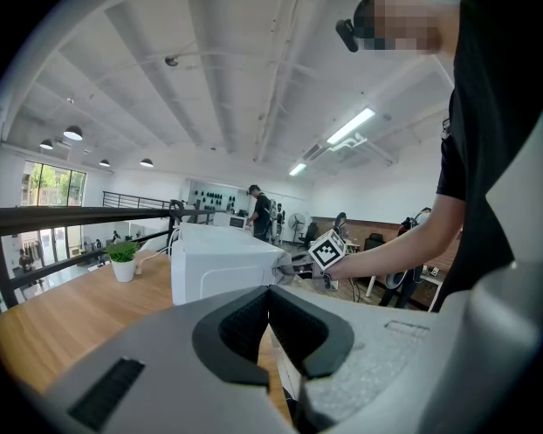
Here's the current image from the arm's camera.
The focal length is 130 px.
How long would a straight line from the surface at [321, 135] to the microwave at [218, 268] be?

About 3.94 meters.

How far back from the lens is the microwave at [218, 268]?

About 0.30 meters.

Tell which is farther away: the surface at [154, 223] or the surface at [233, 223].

The surface at [154, 223].

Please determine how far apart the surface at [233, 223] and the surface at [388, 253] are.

About 2.38 meters.

